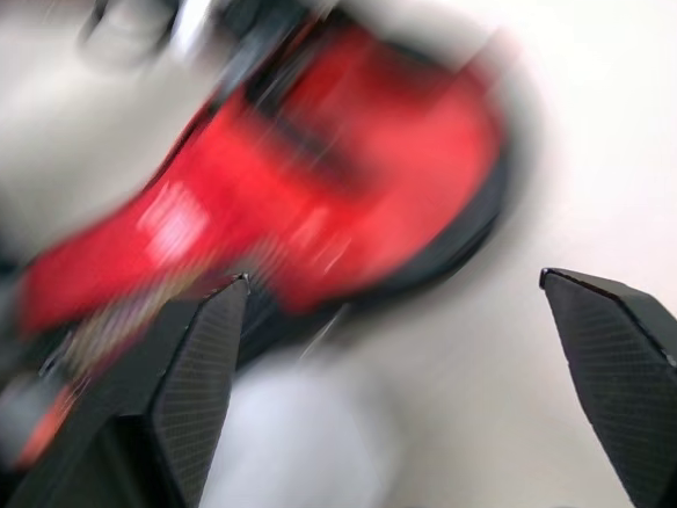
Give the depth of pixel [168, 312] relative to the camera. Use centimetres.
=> Approximately 7.8 cm.
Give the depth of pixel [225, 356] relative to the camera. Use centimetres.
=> Approximately 9.1 cm.
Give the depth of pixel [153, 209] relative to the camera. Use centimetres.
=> Approximately 22.9 cm.
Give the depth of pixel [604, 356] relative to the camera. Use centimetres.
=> Approximately 8.1 cm.
